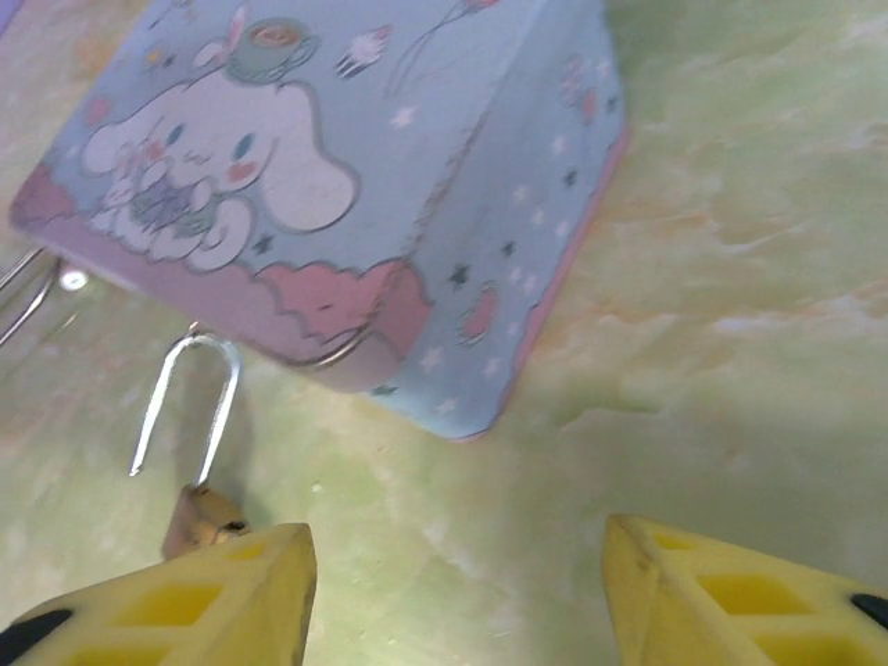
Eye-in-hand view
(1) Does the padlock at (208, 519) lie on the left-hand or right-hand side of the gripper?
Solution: Going by the photo, left.
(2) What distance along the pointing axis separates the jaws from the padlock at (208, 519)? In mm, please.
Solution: The padlock at (208, 519) is 62 millimeters ahead.
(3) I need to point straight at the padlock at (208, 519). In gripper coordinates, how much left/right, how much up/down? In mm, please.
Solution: Go 78 millimeters to the left and 54 millimeters down.
